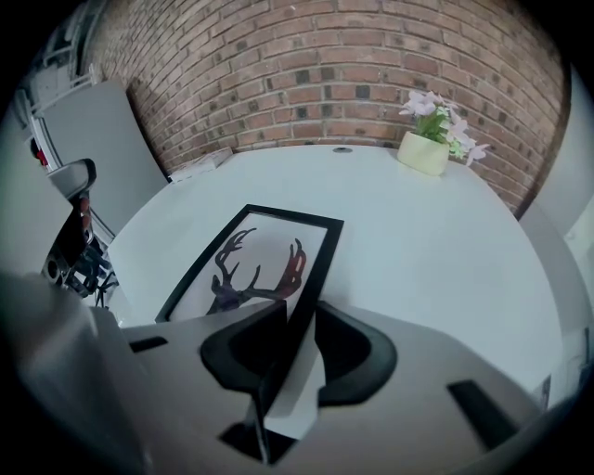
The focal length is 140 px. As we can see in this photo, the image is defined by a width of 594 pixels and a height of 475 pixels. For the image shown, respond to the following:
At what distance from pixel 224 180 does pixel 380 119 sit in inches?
20.23

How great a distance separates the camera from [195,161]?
1.595 feet

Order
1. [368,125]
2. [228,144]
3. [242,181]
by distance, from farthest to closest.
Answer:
[228,144]
[368,125]
[242,181]

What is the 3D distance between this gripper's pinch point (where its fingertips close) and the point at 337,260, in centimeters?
6.8

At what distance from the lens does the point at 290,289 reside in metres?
0.13

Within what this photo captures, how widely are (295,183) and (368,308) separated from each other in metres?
0.25

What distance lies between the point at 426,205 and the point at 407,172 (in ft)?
0.42

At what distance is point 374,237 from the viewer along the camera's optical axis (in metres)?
0.16

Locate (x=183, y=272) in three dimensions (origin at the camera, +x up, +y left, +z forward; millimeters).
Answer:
(-56, 171, 163)

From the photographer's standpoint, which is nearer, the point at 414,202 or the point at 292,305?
the point at 292,305

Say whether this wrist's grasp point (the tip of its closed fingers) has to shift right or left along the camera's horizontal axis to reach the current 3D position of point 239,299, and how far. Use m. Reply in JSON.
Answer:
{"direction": "left", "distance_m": 0.059}

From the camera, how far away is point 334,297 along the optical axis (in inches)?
4.92

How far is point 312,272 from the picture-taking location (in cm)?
14.0

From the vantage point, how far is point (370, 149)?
1.221ft

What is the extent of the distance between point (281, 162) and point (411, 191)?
0.32 m

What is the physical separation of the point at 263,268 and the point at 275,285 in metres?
0.03

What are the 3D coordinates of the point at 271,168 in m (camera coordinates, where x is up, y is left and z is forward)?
(0.172, 0.080, 0.345)

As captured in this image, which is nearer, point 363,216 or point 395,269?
point 395,269

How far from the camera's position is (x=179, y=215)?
0.27m

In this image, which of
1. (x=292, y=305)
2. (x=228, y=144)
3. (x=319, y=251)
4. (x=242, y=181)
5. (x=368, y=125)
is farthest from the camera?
(x=228, y=144)

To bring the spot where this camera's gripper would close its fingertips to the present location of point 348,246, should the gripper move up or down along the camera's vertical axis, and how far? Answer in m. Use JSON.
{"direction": "up", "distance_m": 0.038}

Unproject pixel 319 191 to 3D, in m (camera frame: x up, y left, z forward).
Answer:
(0.075, -0.032, 0.242)

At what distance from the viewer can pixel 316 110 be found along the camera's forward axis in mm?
370

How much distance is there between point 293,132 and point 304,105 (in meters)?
0.10

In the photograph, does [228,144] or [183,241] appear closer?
[183,241]

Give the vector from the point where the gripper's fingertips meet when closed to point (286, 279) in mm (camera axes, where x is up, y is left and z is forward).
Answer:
(5, 9, 32)

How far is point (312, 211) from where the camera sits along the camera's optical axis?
0.21m
